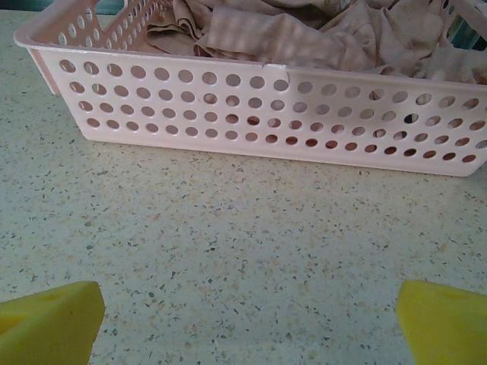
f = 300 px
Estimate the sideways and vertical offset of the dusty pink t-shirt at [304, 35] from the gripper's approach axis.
0.052 metres to the right, then 0.076 metres up.
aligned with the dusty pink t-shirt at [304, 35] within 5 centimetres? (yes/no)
No.
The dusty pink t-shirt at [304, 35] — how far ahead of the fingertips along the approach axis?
~0.236 metres.
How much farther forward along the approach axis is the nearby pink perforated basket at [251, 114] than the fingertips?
~0.129 metres.
